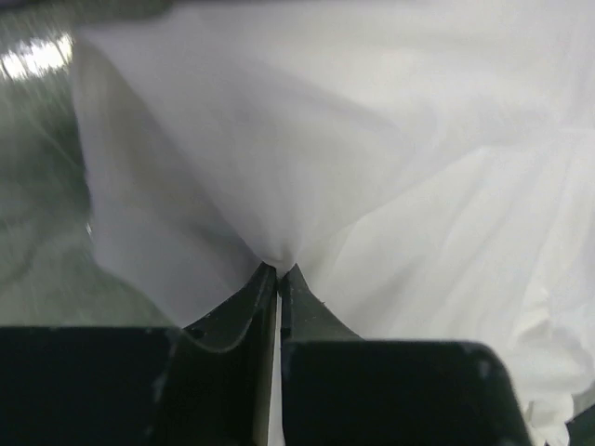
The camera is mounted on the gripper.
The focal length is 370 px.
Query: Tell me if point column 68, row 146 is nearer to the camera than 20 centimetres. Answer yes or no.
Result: yes
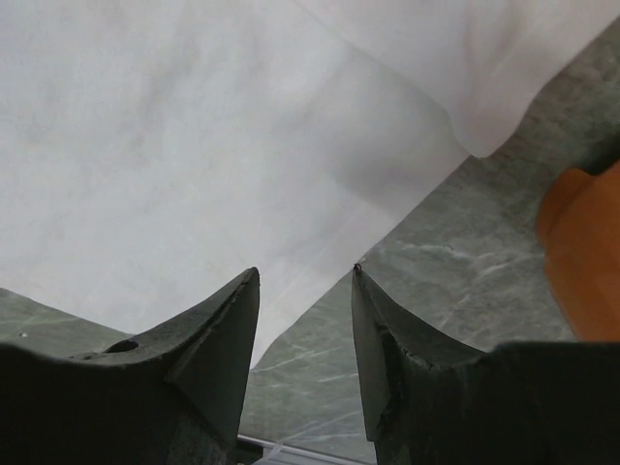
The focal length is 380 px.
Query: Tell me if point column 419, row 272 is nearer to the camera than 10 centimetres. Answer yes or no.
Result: no
